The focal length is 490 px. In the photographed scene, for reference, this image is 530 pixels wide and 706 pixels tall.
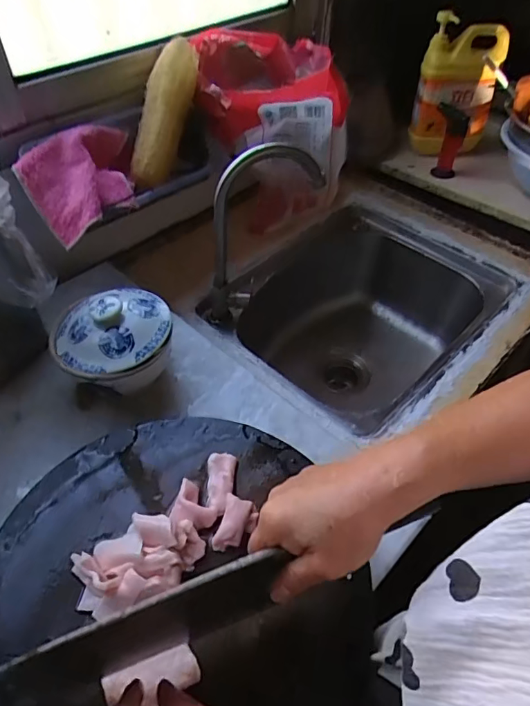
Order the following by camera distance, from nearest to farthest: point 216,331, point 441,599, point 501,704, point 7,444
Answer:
point 501,704, point 441,599, point 7,444, point 216,331

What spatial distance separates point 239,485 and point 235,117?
1.840ft

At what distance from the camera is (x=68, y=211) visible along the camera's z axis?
2.005 ft

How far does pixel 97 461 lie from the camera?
49.5cm

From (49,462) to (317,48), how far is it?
0.728m

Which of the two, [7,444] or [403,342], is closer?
[7,444]

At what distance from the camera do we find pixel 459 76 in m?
0.878

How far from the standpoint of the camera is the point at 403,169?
97.5 cm

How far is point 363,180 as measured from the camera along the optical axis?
0.978m

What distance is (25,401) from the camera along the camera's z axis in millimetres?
580

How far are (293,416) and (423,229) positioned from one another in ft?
1.826

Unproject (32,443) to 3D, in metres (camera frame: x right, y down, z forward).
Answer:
(-0.265, 0.104, 0.550)

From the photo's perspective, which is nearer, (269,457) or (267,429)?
(269,457)

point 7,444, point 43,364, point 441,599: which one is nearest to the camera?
point 441,599

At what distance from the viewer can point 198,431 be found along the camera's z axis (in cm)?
52.1

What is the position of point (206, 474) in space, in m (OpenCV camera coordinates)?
(-0.060, 0.123, 0.493)

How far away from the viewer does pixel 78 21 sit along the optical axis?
29.76 inches

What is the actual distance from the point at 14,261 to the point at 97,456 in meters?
0.230

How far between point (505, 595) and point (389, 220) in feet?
2.727

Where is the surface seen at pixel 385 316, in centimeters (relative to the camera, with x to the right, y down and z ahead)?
(26.0, -7.9, 105.3)

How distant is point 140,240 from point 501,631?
0.827 meters

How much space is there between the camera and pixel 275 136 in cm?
82.0
